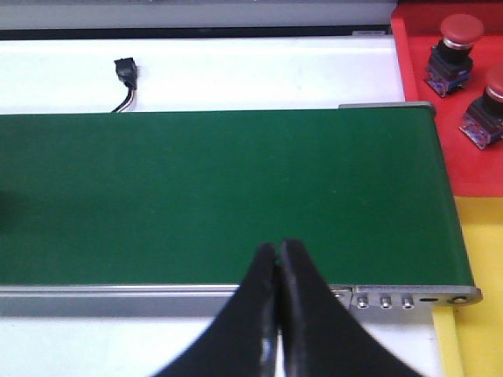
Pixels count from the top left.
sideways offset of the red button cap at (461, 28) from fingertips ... right 0.161 meters
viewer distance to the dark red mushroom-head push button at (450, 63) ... 0.417 meters
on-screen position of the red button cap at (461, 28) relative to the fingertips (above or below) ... above
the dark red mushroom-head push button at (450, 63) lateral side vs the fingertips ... right
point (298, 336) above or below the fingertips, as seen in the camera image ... below
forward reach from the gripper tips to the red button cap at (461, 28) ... 0.311 meters
